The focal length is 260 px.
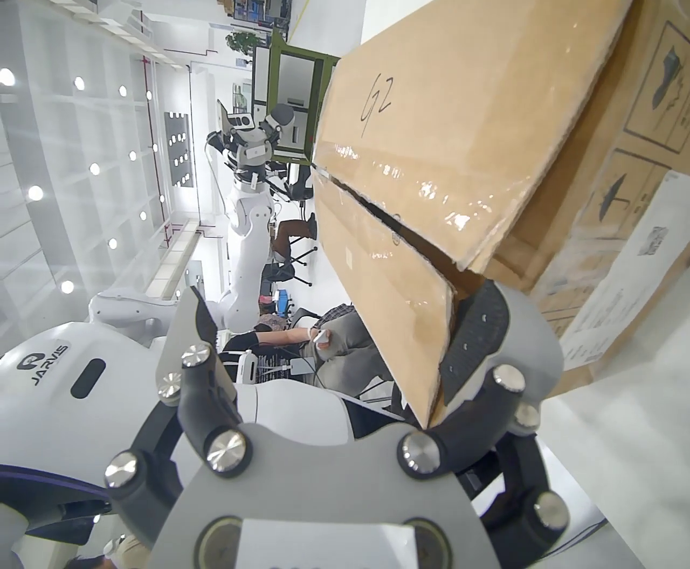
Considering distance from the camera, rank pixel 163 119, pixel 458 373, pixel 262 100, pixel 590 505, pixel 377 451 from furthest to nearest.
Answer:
pixel 163 119, pixel 262 100, pixel 590 505, pixel 458 373, pixel 377 451

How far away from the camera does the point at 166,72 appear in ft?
17.115

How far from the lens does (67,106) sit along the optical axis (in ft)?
11.915

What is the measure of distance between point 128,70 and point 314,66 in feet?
19.496

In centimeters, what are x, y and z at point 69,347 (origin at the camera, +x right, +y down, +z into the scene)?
(-40.2, 11.0, 36.1)

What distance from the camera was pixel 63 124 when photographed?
3.620 m

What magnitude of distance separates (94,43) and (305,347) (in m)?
6.534

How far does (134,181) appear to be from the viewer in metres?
5.374

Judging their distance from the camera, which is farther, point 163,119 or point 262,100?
point 163,119

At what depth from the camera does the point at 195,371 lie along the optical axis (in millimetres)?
76

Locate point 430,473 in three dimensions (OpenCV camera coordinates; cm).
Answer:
(2.0, 4.2, 5.2)

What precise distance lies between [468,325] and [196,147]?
7.092m

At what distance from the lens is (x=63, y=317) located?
3.924 metres

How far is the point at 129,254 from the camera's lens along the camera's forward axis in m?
5.325

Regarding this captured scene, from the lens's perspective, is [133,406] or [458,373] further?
[133,406]

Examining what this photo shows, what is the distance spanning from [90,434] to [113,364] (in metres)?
0.109

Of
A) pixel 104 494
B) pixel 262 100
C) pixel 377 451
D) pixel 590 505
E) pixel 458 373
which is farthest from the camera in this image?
pixel 262 100

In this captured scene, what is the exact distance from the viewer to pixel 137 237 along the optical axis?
5.550 metres

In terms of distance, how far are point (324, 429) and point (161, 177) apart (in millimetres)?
7060

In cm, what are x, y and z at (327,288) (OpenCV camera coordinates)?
(-12.4, 15.8, 309.4)

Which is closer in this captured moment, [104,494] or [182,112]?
[104,494]

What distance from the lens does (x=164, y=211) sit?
5.917 meters

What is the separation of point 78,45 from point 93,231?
3.062 metres
